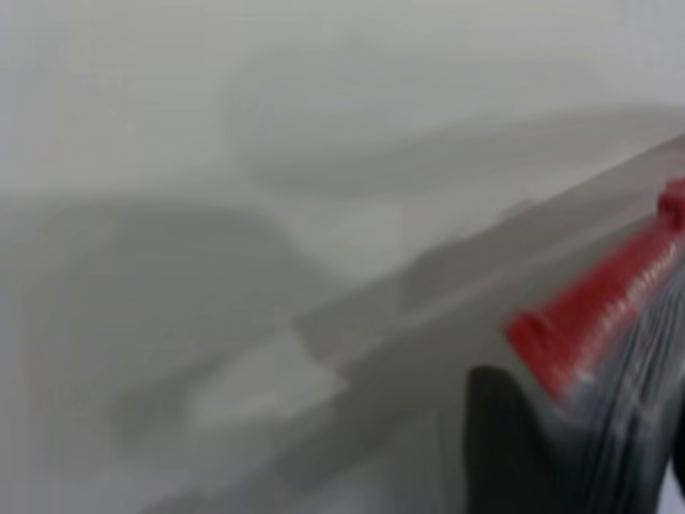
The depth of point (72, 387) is 11.7 centimetres.
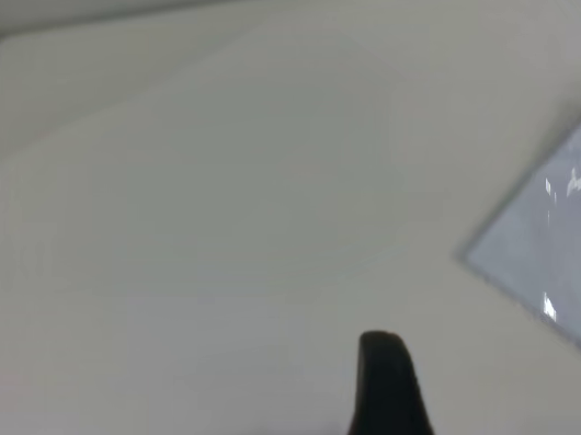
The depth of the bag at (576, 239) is 64.9 centimetres.
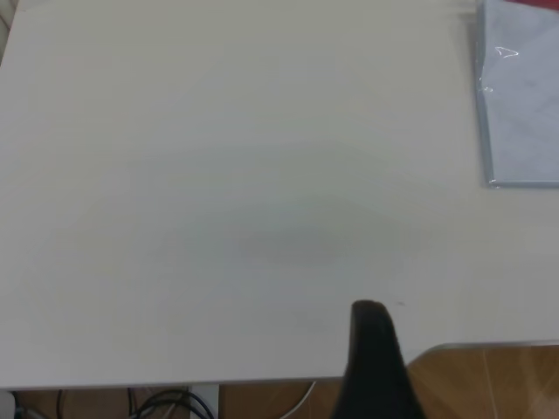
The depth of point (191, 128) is 55.7 centimetres.
